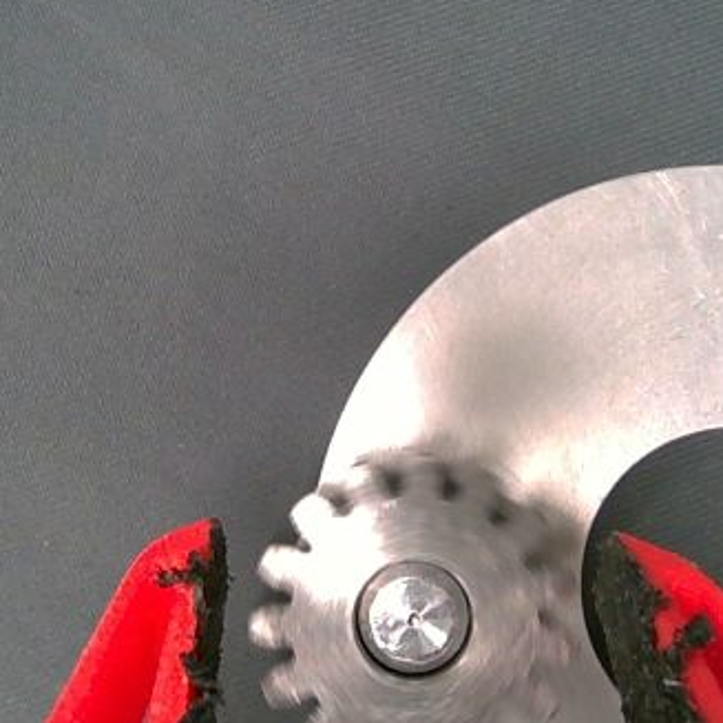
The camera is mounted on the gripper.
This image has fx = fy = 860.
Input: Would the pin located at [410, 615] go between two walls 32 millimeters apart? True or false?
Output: true
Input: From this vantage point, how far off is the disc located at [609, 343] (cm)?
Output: About 13.7 centimeters.
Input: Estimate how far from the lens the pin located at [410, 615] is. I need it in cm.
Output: About 10.8 centimeters from the camera.
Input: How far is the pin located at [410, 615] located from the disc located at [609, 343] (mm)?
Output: roughly 57 millimeters
